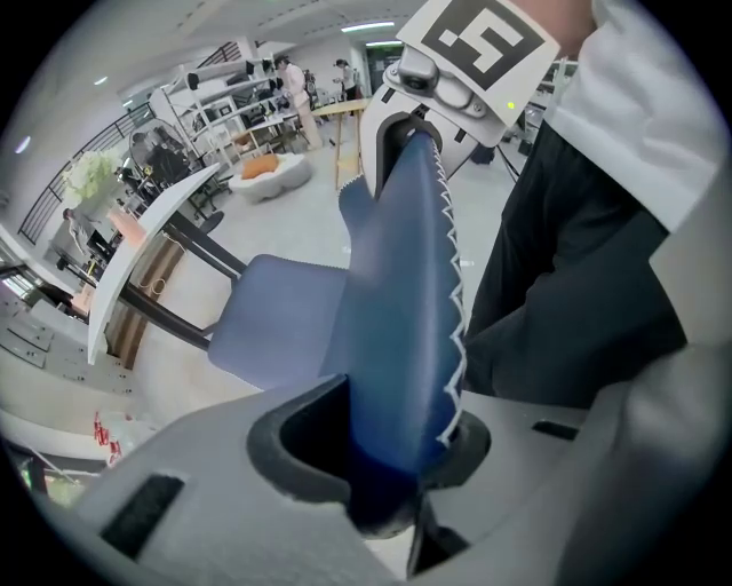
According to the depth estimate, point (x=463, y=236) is 1.1 m from the camera.
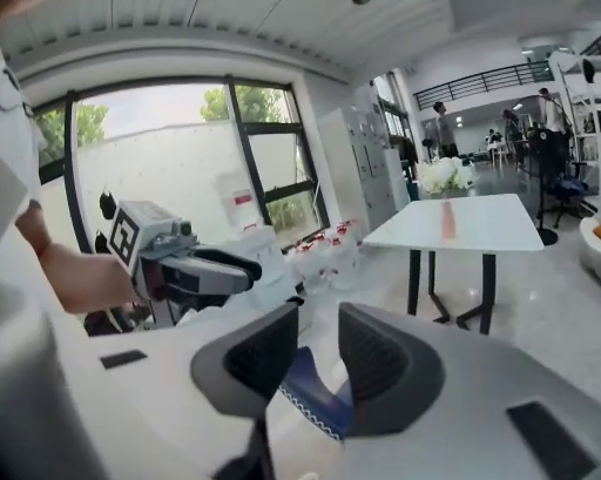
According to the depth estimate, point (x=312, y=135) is 2.1 m from the camera.
